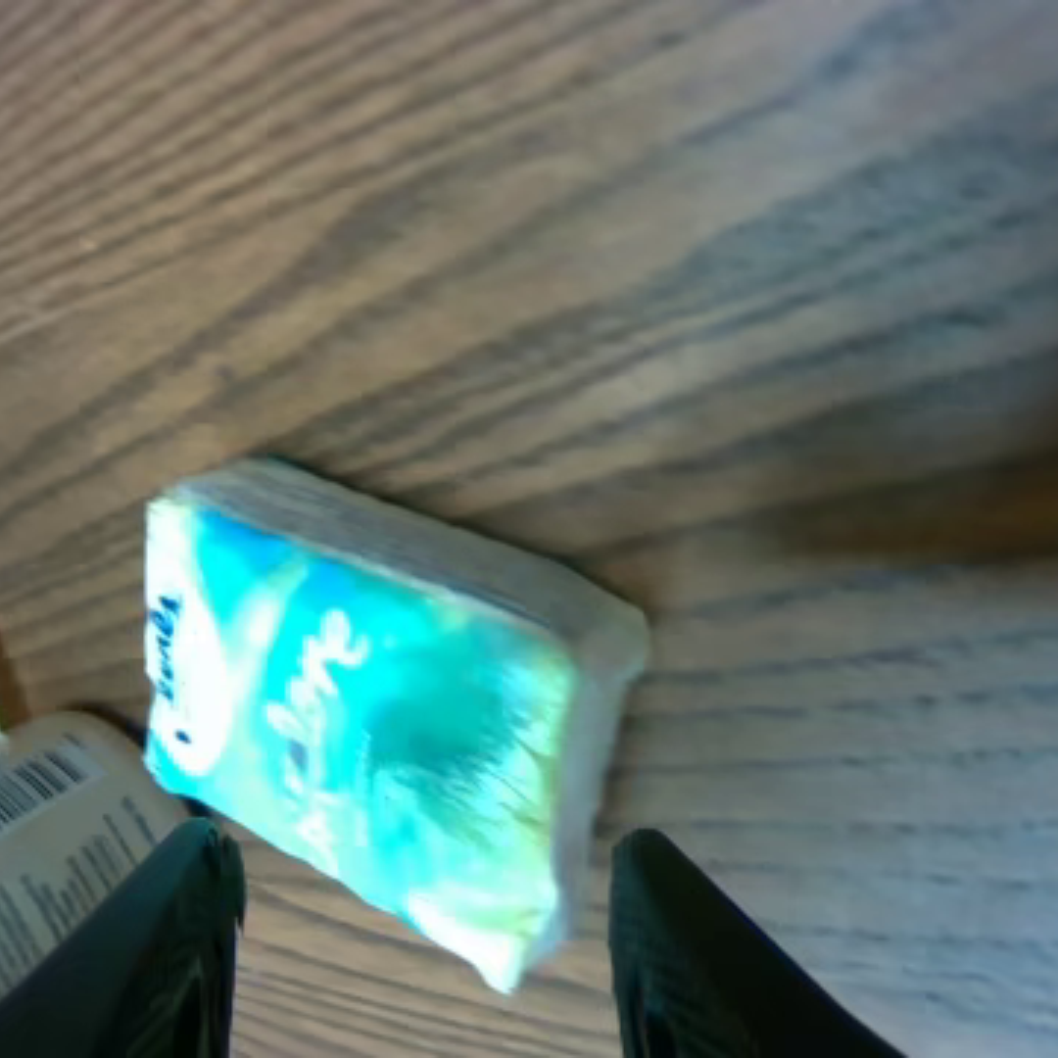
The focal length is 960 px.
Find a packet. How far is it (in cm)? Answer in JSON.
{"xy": [392, 662], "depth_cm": 11.8}
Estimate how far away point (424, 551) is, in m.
0.128
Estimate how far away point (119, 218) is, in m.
0.161
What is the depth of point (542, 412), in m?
0.128
